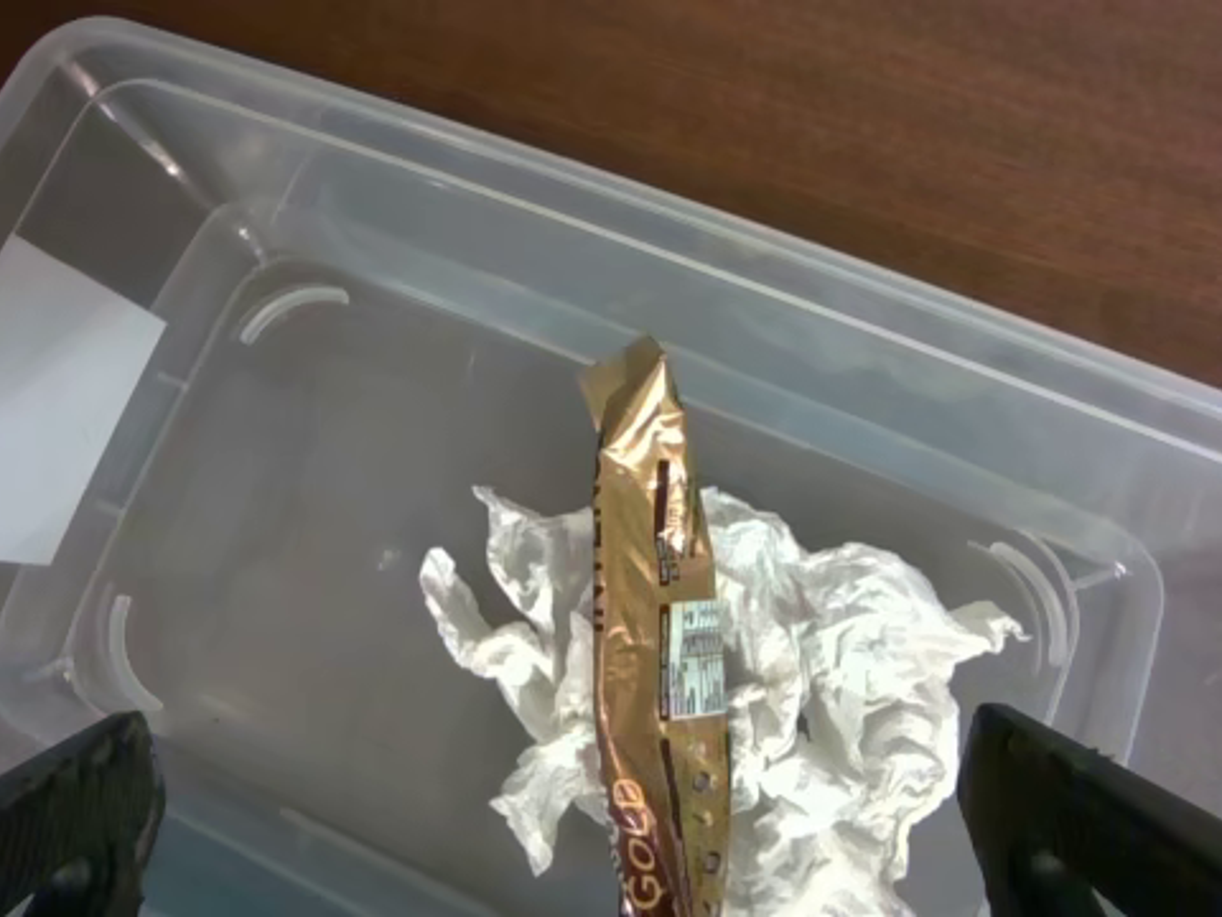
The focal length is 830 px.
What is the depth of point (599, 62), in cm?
29.6
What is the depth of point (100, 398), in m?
0.245
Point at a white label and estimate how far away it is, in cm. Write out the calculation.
Pixel: (698, 699)
Edges: (689, 601), (697, 716)
Size in pixels = sqrt((697 - 689)^2 + (716 - 601)^2) = 115 px
Real size ≈ 2.9 cm
Distance = focal length * real size / size in pixels = 830 * 2.9 / 115 = 20.9 cm
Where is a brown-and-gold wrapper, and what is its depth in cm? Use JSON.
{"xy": [658, 640], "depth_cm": 21.0}
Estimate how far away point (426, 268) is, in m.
0.270
